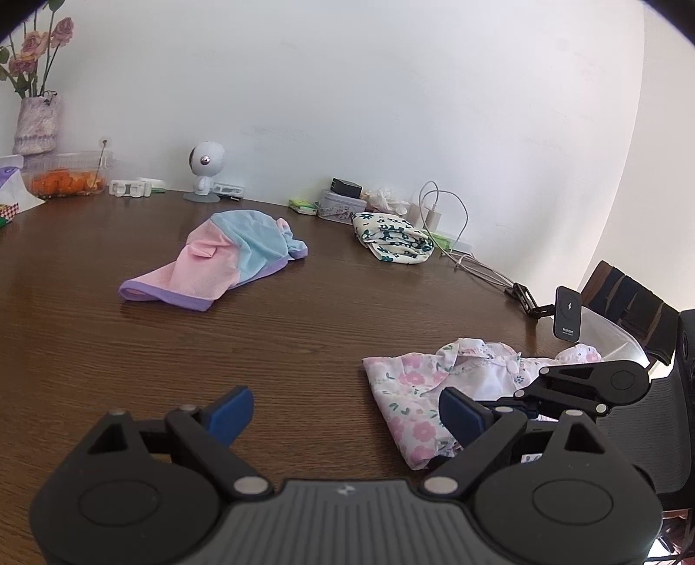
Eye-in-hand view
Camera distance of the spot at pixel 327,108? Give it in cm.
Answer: The spot at pixel 327,108 sits about 66.0 cm away.
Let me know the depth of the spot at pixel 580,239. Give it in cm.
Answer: It's roughly 105.6 cm from the lens.
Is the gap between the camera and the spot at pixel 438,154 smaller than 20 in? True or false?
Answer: False
